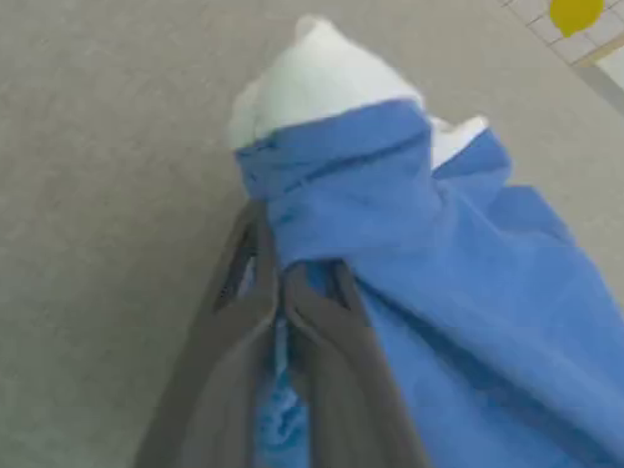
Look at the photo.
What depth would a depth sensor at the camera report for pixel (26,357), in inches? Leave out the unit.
6.3

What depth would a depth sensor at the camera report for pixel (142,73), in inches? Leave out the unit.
7.9

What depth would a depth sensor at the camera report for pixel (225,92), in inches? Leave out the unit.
8.6

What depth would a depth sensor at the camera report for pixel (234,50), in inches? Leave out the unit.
9.0

